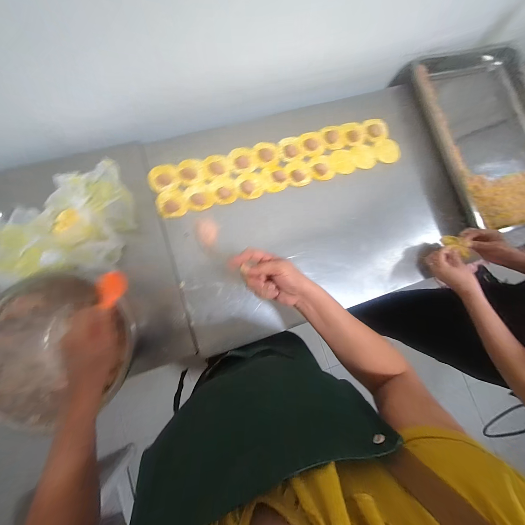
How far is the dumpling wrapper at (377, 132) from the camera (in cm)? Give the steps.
Edges: (373, 119), (378, 141)
True size ≈ 7.1 cm
Apparent size = √((378 - 373)² + (141 - 119)²) = 23 px
Focal length ≈ 220 px
Depth = focal length × true size / apparent size = 220 × 7.1 / 23 = 67.9 cm
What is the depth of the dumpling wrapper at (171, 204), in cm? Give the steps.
Edges: (155, 204), (186, 204)
True size ≈ 8.5 cm
Apparent size = 186 - 155 = 31 px
Depth = focal length × true size / apparent size = 220 × 8.5 / 31 = 60.3 cm
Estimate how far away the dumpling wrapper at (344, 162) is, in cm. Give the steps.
Edges: (338, 150), (346, 174)
True size ≈ 7.6 cm
Apparent size = √((346 - 338)² + (174 - 150)²) = 25 px
Depth = focal length × true size / apparent size = 220 × 7.6 / 25 = 66.9 cm
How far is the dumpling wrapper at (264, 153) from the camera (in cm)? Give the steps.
Edges: (261, 142), (267, 166)
True size ≈ 7.2 cm
Apparent size = √((267 - 261)² + (166 - 142)²) = 25 px
Depth = focal length × true size / apparent size = 220 × 7.2 / 25 = 63.4 cm
